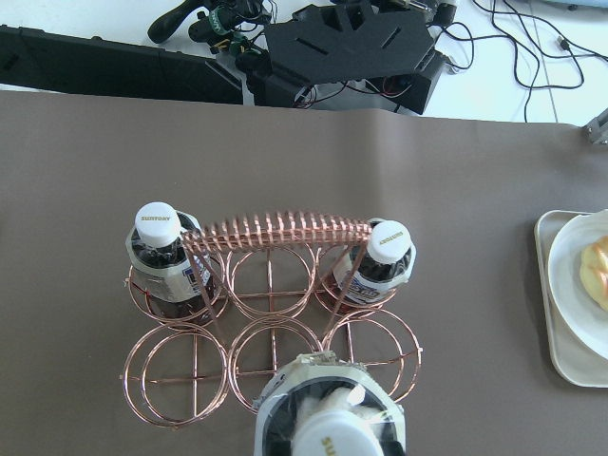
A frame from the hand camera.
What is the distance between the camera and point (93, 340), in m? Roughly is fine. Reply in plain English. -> Maybe 0.49 m.
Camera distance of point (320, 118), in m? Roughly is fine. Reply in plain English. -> Roughly 0.62 m from the viewpoint.
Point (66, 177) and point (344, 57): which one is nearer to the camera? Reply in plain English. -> Closer: point (66, 177)
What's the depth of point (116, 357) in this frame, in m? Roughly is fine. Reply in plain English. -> Maybe 0.49 m.
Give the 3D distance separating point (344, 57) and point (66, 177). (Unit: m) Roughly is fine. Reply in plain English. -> Close to 0.43 m.
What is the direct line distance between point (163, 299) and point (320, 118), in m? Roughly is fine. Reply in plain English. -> Just about 0.35 m.
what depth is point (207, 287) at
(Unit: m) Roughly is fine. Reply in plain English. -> Depth: 0.43 m.
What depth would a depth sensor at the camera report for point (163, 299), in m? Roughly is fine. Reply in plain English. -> That's 0.40 m.
